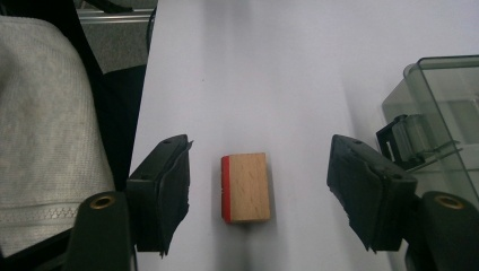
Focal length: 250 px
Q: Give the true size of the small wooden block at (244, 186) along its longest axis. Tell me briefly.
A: Roughly 3.6cm at its longest.
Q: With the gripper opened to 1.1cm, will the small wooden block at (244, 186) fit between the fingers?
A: no
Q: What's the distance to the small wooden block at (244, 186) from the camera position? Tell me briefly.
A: It's about 13.0cm away.
